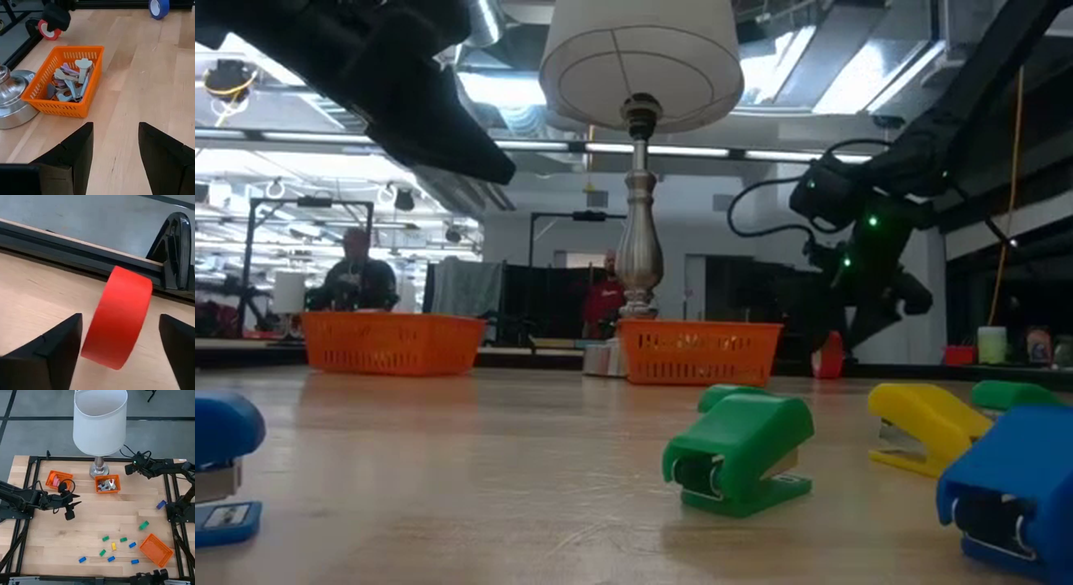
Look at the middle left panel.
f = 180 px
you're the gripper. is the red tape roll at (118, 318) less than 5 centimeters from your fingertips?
yes
